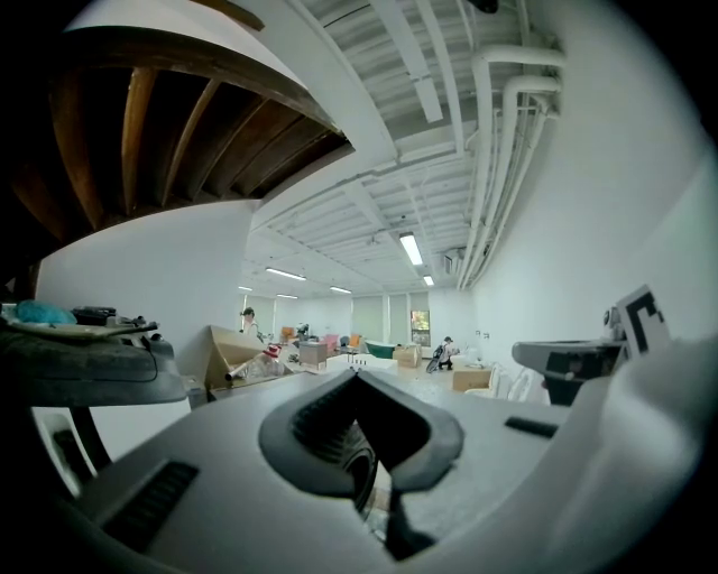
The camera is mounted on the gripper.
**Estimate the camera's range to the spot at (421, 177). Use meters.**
about 1.47 m

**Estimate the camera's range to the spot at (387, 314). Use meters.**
about 5.66 m

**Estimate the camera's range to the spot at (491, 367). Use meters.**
about 2.08 m

